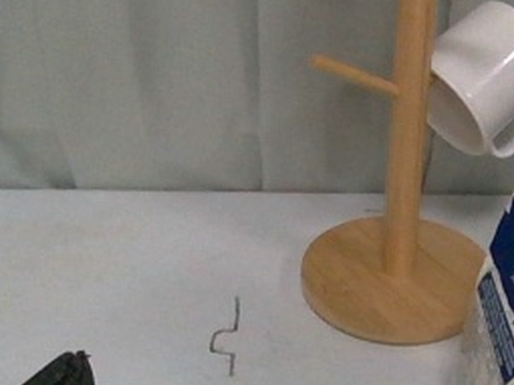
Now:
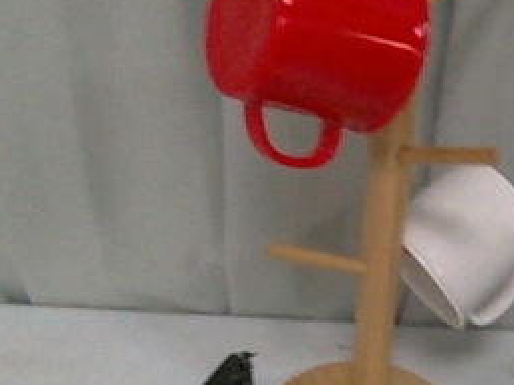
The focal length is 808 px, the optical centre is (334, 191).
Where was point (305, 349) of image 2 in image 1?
[336, 213]
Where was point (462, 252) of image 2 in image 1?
[487, 74]
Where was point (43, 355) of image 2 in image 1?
[92, 226]
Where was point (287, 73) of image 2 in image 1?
out of view
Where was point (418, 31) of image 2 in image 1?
out of view
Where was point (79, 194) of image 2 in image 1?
[125, 63]
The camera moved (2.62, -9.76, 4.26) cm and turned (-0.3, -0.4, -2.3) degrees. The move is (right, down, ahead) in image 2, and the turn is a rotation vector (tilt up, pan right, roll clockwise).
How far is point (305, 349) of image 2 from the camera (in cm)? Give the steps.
Same point in image 1: (336, 213)
Lens distortion: small
With the camera's turn undone = (336, 213) rotated by (0.3, 0.4, 2.3) degrees = (341, 209)
Shift in y = 209 - 349 = -140 px
Pixels from centre = 209 - 191 = 18 px
Depth = (focal length * move down - pixels from centre * move ahead) / shift = (808 * (-9.76) - 18 * 4.26) / (-140) = (-7886.08 - 76.68) / (-140) = -7962.76 / (-140) = 56.9 cm
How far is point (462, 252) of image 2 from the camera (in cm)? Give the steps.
Same point in image 1: (487, 74)
Lens distortion: small
With the camera's turn undone = (487, 74) rotated by (0.3, 0.4, 2.3) degrees = (498, 76)
Shift in y = 76 - 252 = -176 px
Pixels from centre = 76 - 191 = -115 px
Depth = (focal length * move down - pixels from centre * move ahead) / shift = (808 * (-9.76) - (-115) * 4.26) / (-176) = (-7886.08 - (-489.9)) / (-176) = -7396.18 / (-176) = 42.0 cm
